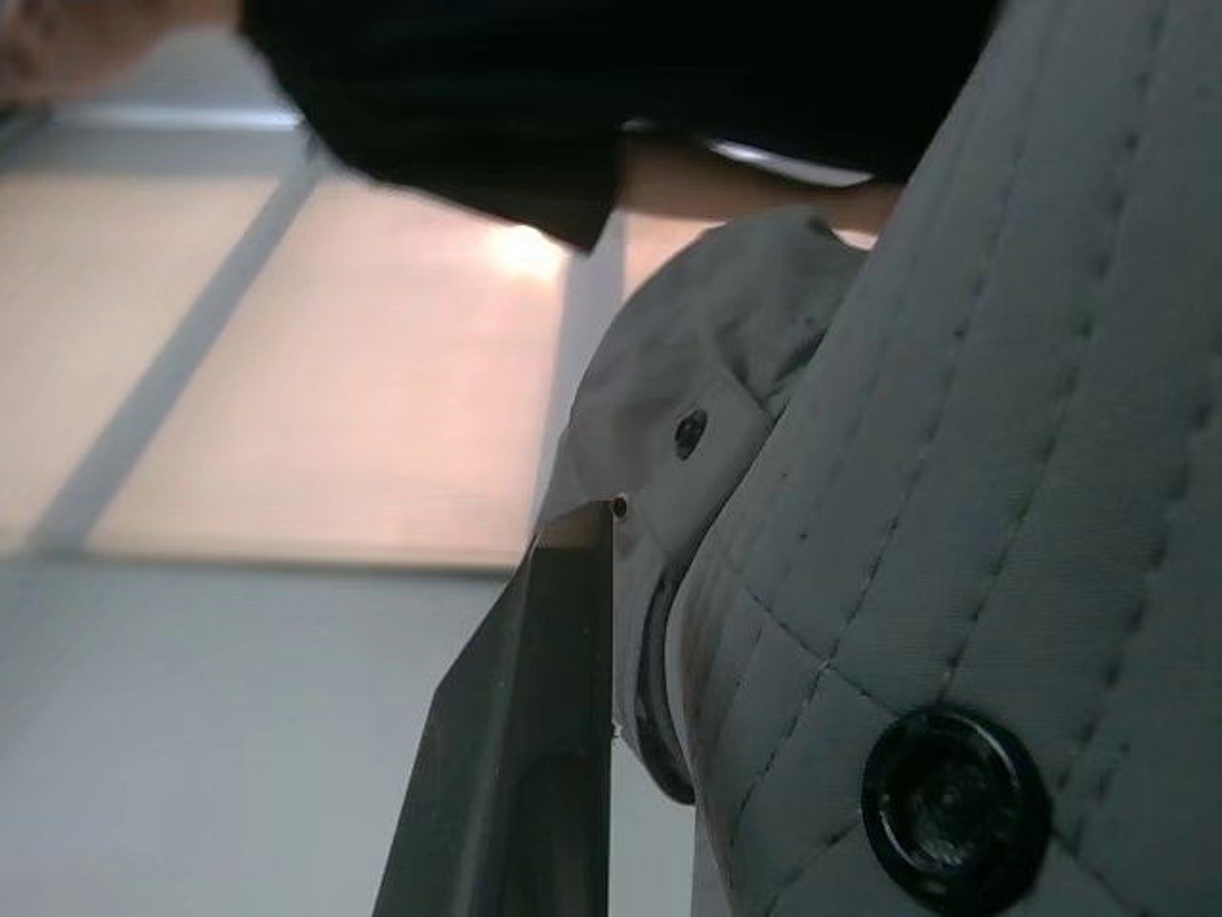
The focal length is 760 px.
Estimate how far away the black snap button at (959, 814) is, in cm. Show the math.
Actual span ≈ 1.5 cm
Opposite edges: (866, 768), (1042, 856)
Span in the image = √((1042 - 866)² + (856 - 768)²) = 197 px
Depth = focal length × actual span / span in the image = 760 × 1.5 / 197 = 5.8 cm
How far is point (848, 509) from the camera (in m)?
0.069
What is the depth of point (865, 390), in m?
0.071
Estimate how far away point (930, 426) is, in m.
0.065
